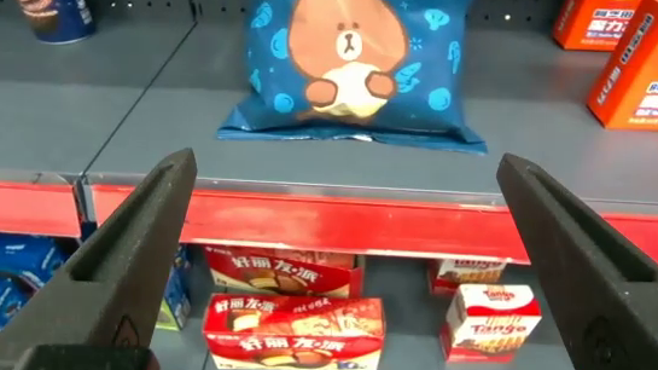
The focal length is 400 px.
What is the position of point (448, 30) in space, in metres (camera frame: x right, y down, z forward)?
(0.094, -0.122, 0.309)

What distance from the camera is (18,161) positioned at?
0.980 ft

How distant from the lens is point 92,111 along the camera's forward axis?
1.127 ft

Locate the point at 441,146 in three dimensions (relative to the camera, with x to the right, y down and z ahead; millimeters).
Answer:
(89, -30, 315)

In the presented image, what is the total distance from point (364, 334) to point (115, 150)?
35.7 centimetres

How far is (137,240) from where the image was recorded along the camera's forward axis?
0.084 m

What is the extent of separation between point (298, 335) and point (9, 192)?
0.341 m

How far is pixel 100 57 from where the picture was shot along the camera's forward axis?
1.347 ft

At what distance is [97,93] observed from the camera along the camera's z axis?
0.363m

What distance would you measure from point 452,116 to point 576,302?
25.1 cm

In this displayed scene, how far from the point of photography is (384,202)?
286 mm

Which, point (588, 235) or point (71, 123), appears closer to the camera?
point (588, 235)

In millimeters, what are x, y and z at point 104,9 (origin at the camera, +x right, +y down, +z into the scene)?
(-282, -221, 481)

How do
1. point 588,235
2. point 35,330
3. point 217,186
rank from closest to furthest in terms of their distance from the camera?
point 35,330, point 588,235, point 217,186

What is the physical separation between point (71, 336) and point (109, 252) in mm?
22

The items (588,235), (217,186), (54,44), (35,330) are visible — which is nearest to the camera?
(35,330)

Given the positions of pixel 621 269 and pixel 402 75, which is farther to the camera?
pixel 402 75

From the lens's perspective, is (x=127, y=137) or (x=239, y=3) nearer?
(x=127, y=137)

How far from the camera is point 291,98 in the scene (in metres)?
0.321

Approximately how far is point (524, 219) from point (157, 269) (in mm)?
96

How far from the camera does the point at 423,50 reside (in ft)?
1.016

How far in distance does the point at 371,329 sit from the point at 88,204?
1.164 feet

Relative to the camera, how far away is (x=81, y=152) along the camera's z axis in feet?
1.012
